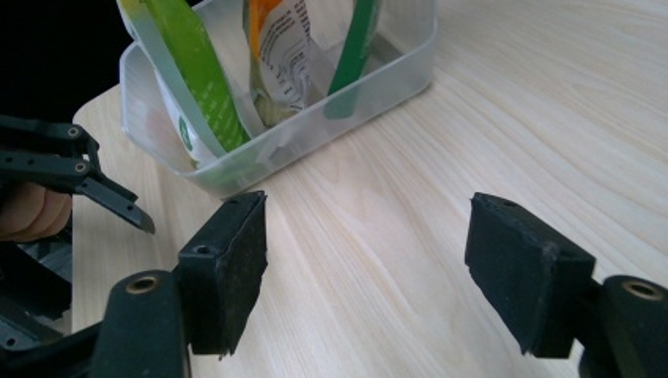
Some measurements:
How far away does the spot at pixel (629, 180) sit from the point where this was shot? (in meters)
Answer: Maybe 0.203m.
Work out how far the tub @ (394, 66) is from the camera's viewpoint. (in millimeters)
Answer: I'd estimate 248mm.
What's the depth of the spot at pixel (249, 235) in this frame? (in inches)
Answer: The camera is 3.4in from the spot at pixel (249, 235).
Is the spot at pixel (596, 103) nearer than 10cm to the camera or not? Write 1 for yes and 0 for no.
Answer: 0
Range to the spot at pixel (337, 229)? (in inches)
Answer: Depth: 9.6in.
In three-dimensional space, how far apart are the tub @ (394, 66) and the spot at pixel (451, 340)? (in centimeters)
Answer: roughly 18.4cm
